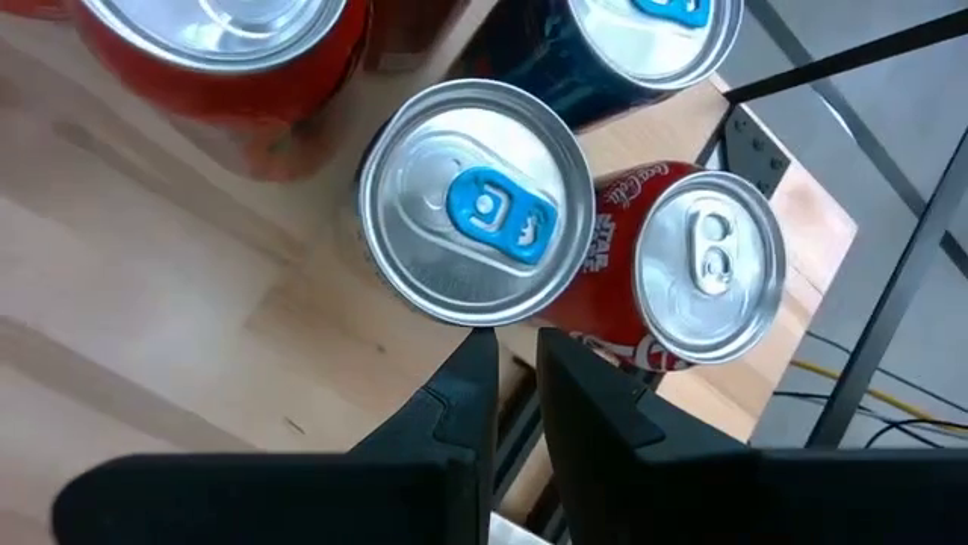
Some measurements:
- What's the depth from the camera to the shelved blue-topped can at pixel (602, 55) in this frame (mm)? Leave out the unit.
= 110
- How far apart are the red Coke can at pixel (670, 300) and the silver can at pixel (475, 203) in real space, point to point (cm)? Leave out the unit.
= 6.6
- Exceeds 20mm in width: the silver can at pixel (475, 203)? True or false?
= true
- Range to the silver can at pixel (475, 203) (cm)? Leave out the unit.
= 10.0
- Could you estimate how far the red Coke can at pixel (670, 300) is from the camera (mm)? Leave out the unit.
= 134
